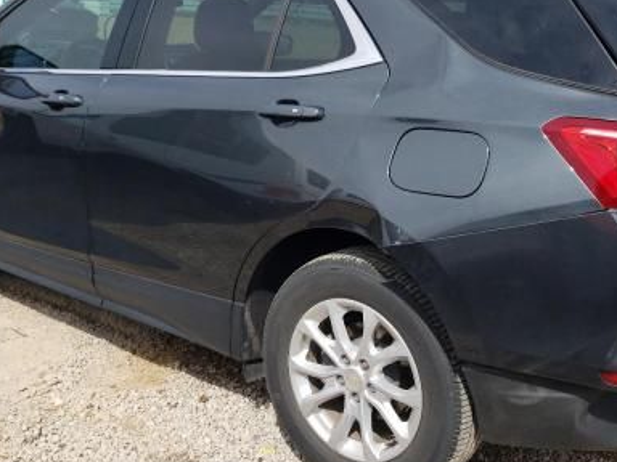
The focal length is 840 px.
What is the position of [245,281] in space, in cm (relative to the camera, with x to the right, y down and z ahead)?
(-22, 17, 288)

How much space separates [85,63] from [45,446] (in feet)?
4.97

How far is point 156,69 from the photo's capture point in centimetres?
315

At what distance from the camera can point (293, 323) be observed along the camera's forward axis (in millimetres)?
2744

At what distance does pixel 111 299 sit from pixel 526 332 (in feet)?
5.99

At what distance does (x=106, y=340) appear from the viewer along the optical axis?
3.88 m

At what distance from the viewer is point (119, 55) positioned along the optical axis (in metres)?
3.30

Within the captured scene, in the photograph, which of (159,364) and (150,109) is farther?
(159,364)

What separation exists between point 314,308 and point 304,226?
0.27 meters

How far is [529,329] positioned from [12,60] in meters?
2.73

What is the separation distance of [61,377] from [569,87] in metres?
2.38

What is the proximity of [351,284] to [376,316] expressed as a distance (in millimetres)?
124

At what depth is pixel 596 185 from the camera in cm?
209

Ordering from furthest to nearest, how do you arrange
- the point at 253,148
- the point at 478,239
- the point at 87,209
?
the point at 87,209, the point at 253,148, the point at 478,239

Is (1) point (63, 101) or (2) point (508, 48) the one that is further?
(1) point (63, 101)

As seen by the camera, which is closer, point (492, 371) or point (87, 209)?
point (492, 371)

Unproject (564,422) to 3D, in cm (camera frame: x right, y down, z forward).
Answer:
(70, 53, 228)

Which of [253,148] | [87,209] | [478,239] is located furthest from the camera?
[87,209]

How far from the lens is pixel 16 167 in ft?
11.9

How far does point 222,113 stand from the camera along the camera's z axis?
2.82 m

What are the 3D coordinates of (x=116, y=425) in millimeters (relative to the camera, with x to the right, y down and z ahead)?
(-708, 720, 3153)

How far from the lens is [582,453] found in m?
2.99

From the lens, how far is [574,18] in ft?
7.35
